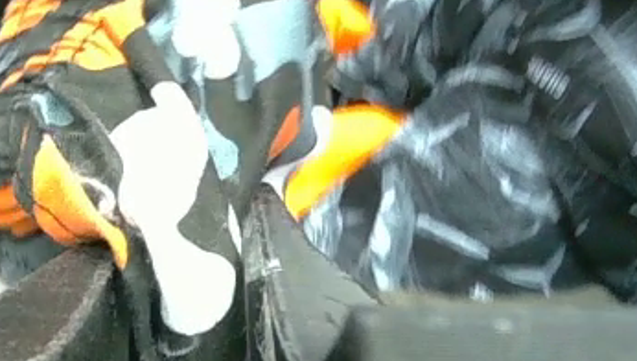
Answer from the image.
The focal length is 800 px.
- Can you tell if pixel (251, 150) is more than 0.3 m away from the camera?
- no
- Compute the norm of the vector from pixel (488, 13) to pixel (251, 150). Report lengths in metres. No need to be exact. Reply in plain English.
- The vector from pixel (488, 13) to pixel (251, 150) has a length of 0.42 m.
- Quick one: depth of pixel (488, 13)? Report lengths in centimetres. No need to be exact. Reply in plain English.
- In this image, the depth of pixel (488, 13) is roughly 53 cm.
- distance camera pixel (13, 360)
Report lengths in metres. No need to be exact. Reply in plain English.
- The estimated depth of pixel (13, 360) from the camera is 0.07 m.
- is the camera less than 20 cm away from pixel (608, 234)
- no
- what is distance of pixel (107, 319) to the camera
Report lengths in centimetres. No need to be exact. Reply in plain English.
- Looking through the camera, pixel (107, 319) is about 9 cm away.
